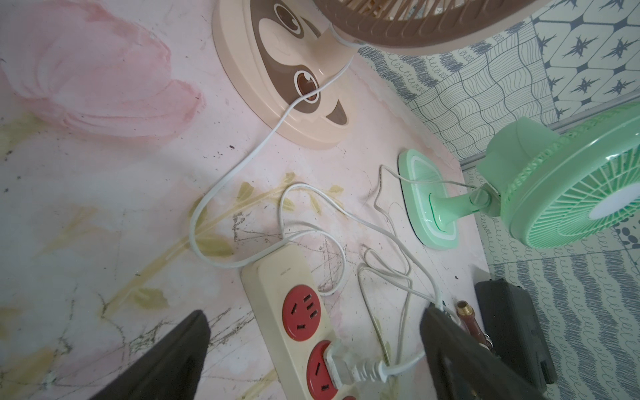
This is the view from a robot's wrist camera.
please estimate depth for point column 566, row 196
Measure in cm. 26.7cm.
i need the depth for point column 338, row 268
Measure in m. 0.257m.
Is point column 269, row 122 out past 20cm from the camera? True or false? True.
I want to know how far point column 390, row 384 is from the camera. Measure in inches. 10.1in.
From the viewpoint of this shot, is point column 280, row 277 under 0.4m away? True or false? True.
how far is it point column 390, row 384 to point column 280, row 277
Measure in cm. 20.0cm.
